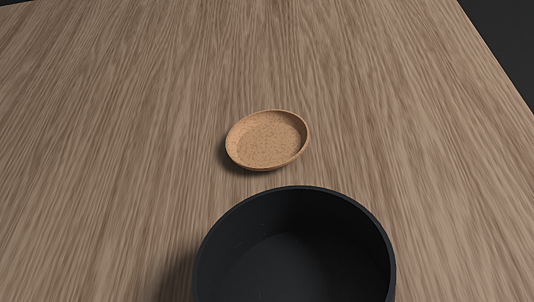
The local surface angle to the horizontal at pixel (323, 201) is 90°.
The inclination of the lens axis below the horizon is 44°.
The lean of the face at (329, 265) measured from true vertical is 90°.
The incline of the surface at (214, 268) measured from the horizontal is 90°.
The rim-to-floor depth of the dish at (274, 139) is 6 mm.
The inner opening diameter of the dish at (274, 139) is 51 mm.
